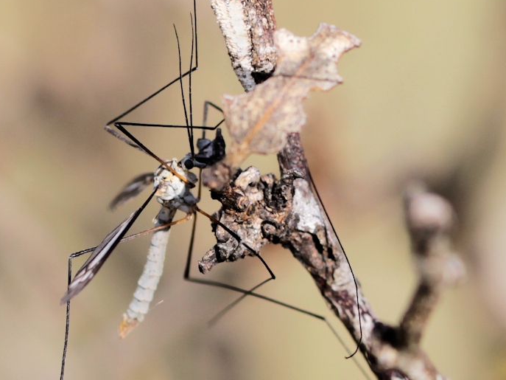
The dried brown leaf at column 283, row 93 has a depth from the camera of four centimetres.
